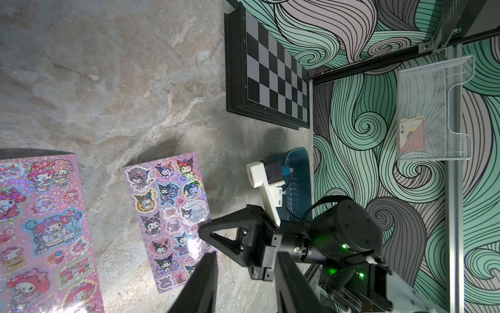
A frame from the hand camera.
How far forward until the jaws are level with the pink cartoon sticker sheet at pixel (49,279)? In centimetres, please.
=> 3.8 cm
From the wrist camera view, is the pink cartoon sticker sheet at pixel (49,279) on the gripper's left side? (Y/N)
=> Y
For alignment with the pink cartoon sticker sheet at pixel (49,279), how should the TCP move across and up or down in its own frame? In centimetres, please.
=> left by 18.8 cm, down by 8.2 cm
